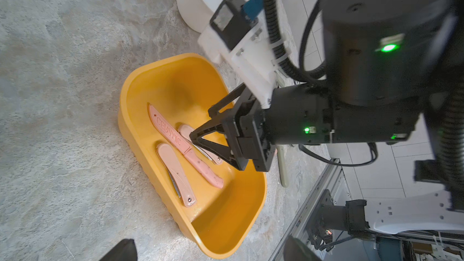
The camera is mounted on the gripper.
* **the pink knife at pixel [161, 124] horizontal offset from tool tip (meters):** 0.07 to the left
* **tool tip to the pink knife at pixel [161, 124] along axis (meters):** 0.18
